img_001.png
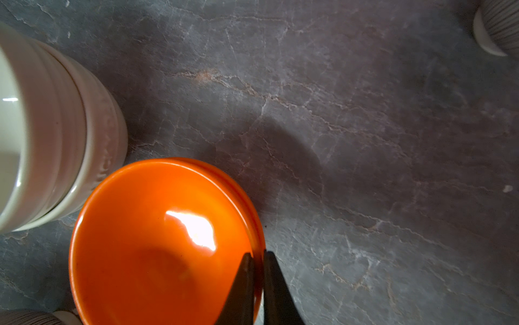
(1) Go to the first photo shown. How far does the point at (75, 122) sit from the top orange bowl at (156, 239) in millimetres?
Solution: 80
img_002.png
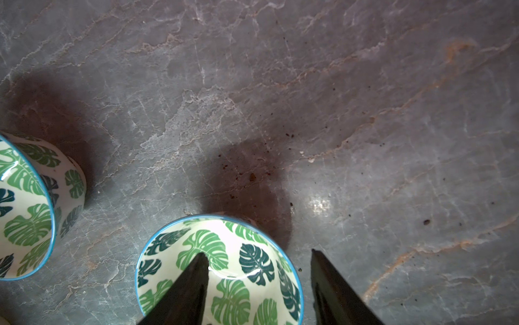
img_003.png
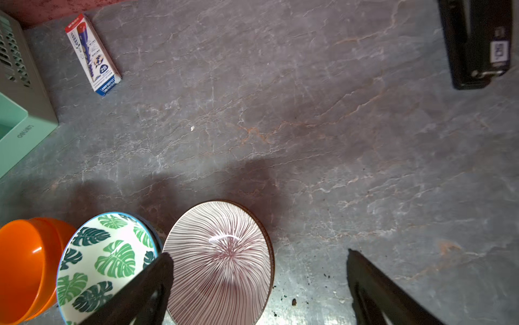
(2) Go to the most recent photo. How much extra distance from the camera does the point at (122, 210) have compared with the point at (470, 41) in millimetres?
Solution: 76
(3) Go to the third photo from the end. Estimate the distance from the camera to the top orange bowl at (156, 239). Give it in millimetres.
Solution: 120
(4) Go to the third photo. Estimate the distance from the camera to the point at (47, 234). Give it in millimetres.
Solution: 222
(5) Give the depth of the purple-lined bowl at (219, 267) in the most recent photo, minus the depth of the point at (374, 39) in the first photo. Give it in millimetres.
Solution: 34
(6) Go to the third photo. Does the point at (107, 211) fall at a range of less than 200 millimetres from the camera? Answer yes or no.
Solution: no
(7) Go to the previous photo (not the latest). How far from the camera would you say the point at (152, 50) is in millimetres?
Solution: 153
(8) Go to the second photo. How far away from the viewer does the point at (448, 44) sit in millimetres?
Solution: 130
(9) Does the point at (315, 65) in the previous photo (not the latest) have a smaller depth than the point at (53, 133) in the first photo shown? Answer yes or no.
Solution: no
